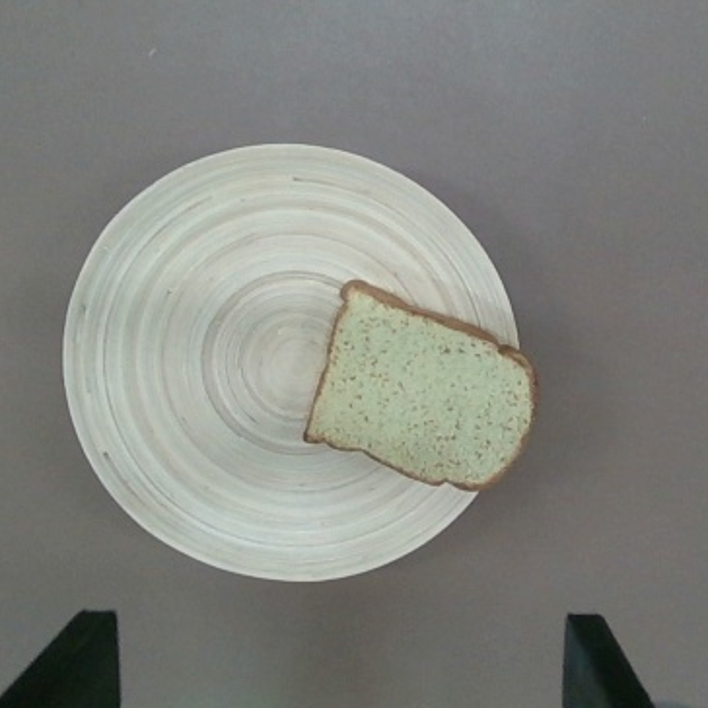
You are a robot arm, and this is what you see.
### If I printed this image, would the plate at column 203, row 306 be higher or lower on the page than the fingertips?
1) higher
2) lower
1

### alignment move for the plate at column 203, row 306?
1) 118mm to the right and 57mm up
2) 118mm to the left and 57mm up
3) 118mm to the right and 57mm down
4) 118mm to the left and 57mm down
2

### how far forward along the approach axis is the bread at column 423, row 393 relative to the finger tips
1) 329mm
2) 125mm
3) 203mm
1

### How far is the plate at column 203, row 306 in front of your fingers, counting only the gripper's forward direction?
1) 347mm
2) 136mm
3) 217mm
1

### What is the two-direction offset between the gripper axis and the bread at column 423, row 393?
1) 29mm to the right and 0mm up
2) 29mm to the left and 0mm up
1

